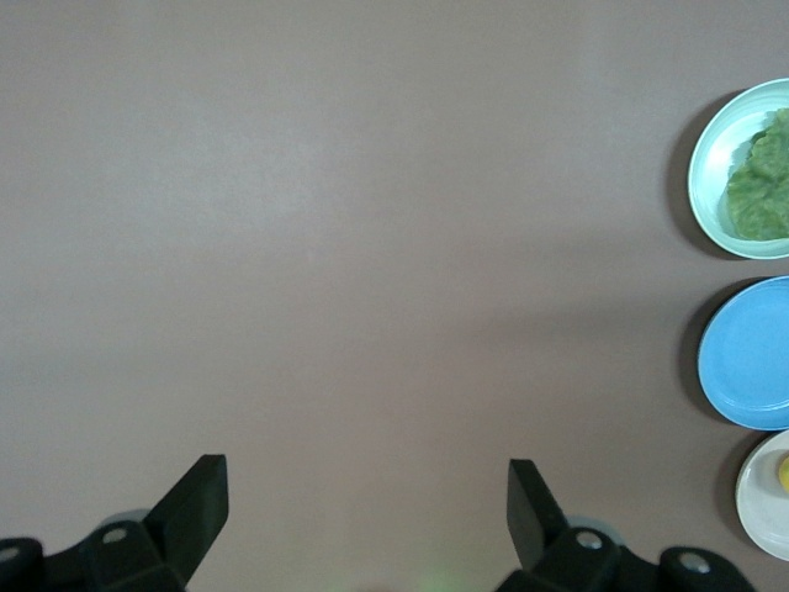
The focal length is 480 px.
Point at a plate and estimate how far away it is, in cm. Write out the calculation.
Location: (744, 350)
Endpoints: (743, 290), (743, 424)
Size in pixels = 424 - 290 = 134 px
Real size ≈ 17.3 cm
Depth = focal length * real size / size in pixels = 480 * 17.3 / 134 = 62.0 cm
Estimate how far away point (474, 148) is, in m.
0.560
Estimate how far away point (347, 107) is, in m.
0.554
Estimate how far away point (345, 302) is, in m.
0.599
